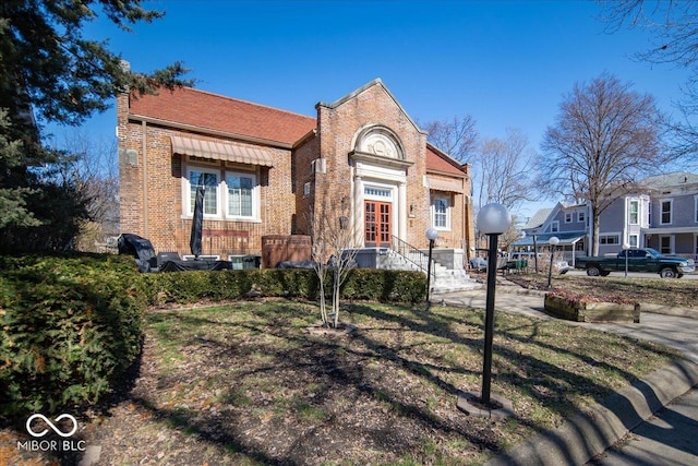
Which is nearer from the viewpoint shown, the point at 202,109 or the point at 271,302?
the point at 271,302

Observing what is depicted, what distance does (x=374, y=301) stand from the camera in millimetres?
8688

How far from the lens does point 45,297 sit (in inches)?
102

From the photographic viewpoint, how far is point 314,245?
6707mm

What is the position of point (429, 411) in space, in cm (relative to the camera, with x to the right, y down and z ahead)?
(77, 173, 319)

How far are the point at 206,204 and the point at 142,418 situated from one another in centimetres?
1147

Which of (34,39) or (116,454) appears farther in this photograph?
(34,39)

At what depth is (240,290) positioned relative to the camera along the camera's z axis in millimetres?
8297

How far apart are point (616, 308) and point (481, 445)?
6650 mm

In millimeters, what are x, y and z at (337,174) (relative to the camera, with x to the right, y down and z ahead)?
(-481, -2476, 13891)

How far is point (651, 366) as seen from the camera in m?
4.61

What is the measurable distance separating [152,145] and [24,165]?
704cm

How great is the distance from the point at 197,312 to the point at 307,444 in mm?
4940

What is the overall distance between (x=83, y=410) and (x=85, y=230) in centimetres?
1141

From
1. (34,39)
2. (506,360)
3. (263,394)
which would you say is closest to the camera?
(263,394)

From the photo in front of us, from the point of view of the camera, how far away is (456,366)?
428 cm

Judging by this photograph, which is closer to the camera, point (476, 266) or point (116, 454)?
point (116, 454)

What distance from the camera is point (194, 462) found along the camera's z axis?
7.89ft

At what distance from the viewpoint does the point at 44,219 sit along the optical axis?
580 cm

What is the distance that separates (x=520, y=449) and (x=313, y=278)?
6343mm

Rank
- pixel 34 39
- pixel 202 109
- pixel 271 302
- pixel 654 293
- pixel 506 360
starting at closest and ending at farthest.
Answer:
pixel 506 360
pixel 34 39
pixel 271 302
pixel 654 293
pixel 202 109

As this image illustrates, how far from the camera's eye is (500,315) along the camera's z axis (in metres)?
7.41

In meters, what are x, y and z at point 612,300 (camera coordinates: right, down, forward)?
(6.12, 1.57, 7.68)
